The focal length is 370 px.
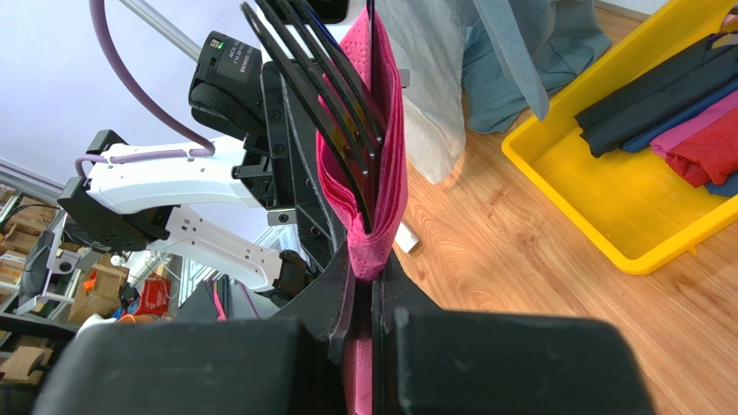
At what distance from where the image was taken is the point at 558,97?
19.92 inches

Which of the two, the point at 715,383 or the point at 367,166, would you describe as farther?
the point at 715,383

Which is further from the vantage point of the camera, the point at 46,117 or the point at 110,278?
the point at 110,278

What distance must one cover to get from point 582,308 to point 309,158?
0.39m

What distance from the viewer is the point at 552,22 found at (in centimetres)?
48.5

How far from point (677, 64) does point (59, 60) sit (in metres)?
0.92

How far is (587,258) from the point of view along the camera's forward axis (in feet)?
1.46

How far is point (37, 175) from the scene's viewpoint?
2.353ft

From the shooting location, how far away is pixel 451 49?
25.49 inches

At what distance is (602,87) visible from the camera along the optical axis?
1.640 ft

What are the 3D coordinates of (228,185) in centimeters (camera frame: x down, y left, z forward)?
(-1.9, 12.4, 33.9)

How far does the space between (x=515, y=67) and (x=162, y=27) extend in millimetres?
434

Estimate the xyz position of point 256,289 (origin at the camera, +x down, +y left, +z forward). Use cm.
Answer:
(13.3, 17.3, 59.7)

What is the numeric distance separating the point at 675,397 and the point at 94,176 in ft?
1.98

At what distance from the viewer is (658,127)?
0.43m

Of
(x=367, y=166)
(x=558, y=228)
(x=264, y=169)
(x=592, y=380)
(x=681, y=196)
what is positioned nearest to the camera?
(x=592, y=380)

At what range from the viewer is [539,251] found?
0.49 metres
